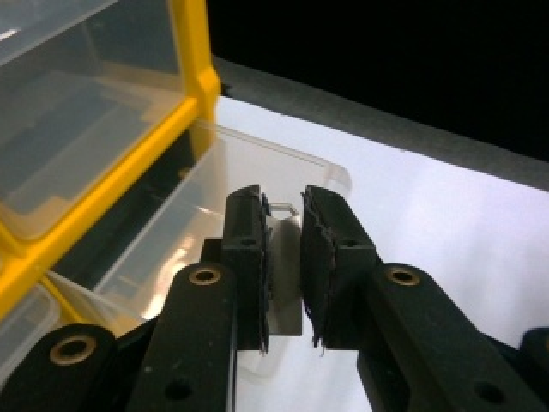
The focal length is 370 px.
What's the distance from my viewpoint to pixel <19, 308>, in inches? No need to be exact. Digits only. 6
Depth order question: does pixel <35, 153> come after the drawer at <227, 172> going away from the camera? no
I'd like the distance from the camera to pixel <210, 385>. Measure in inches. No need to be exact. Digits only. 2
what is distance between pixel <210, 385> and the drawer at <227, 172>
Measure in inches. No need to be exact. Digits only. 8
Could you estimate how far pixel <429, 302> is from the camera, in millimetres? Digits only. 67
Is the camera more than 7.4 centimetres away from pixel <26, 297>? yes
